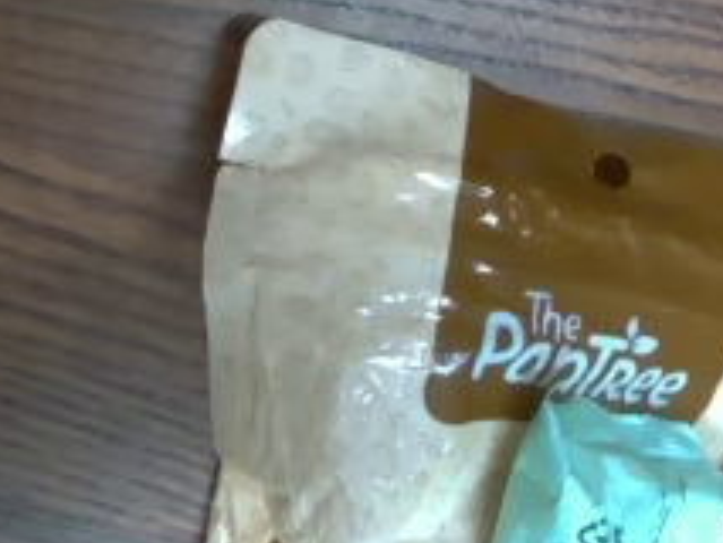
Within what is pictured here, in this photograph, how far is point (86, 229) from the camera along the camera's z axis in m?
0.22

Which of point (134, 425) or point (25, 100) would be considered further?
point (134, 425)

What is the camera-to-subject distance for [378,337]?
7.72 inches

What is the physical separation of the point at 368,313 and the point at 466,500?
0.130 ft

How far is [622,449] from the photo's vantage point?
0.687ft

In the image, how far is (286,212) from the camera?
196mm

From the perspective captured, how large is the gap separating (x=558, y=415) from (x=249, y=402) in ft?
0.19

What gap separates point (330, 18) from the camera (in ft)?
0.71

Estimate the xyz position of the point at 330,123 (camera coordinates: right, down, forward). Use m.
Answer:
(-0.006, -0.027, 0.199)

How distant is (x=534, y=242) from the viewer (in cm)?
20.5

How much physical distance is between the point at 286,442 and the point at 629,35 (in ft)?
0.36

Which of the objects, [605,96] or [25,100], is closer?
[25,100]

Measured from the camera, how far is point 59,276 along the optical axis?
0.22 m

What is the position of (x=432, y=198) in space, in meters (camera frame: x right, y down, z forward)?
(0.013, -0.013, 0.200)

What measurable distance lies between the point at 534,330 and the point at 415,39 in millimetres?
64

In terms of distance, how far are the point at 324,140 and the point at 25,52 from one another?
6.2 centimetres

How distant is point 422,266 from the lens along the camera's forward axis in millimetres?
198

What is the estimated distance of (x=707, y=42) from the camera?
0.764 feet

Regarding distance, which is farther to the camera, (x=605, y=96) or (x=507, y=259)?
(x=605, y=96)

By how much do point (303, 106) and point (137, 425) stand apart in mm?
80

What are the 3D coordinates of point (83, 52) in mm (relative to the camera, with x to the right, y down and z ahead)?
(-54, -43, 211)
